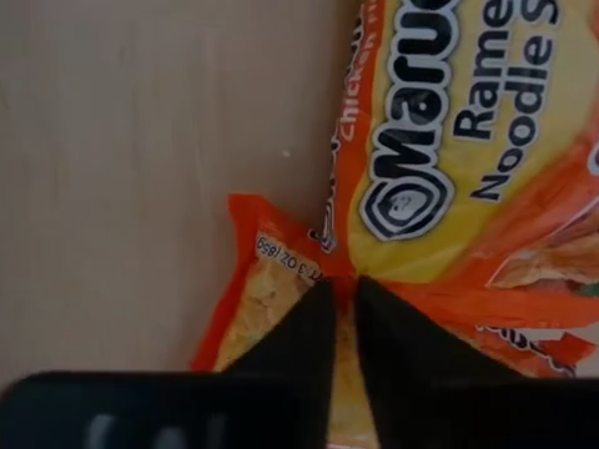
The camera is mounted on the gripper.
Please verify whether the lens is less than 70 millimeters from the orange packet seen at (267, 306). no
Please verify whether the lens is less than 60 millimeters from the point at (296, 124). no
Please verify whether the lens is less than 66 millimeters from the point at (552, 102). no
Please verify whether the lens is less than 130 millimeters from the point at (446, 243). yes
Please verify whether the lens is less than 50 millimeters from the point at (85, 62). no
